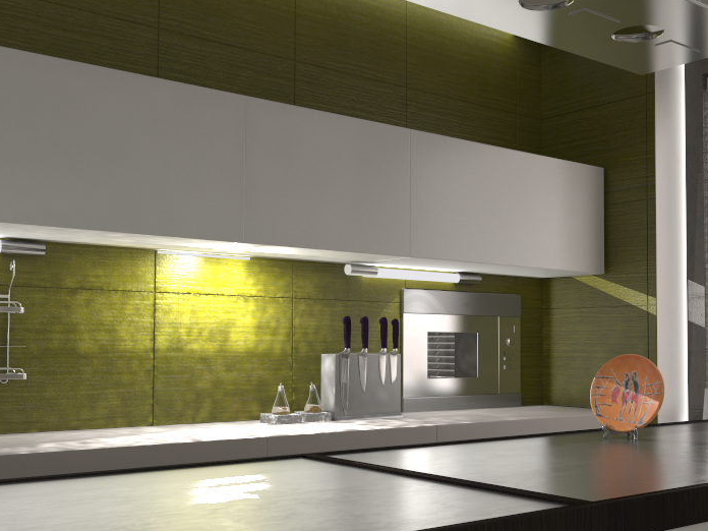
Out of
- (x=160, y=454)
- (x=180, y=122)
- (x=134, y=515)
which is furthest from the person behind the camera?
(x=180, y=122)

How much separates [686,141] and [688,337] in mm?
772

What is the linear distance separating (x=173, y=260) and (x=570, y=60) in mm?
2017

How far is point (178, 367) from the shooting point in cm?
282

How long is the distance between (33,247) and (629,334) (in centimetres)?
227

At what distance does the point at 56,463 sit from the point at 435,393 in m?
1.72

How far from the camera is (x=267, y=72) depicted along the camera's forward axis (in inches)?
122

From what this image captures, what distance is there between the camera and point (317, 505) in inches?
46.2

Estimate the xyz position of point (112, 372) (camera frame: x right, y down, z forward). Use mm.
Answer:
(-724, 322, 2678)

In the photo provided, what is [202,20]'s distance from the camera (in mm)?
2958

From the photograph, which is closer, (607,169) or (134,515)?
(134,515)

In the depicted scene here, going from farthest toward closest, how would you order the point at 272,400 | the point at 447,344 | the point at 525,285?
1. the point at 525,285
2. the point at 447,344
3. the point at 272,400

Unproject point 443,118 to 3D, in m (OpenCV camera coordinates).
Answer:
(0.35, -0.58, 3.62)

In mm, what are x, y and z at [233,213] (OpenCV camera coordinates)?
(-346, -150, 2592)

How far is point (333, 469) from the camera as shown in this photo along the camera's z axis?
1.51 metres

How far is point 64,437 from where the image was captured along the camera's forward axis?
2390 millimetres

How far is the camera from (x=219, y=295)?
2.93 m

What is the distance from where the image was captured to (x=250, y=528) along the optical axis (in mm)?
1019

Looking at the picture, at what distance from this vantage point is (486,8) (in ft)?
5.77

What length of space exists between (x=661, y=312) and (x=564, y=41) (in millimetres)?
1856

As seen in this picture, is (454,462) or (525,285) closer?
(454,462)

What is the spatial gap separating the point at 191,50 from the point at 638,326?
1980mm
